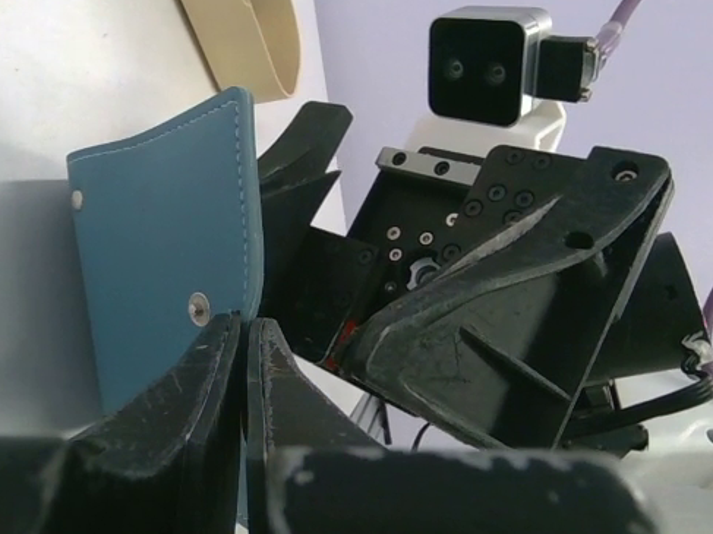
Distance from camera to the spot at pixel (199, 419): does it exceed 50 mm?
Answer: yep
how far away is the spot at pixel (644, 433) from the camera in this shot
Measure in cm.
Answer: 32.9 cm from the camera.
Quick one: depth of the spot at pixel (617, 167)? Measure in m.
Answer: I'd say 0.205 m.
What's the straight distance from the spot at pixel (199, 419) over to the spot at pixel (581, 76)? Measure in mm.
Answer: Somewhere around 216 mm.
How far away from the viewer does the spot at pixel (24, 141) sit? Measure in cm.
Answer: Depth: 22.0 cm.
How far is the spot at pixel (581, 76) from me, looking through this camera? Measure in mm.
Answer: The depth is 249 mm.
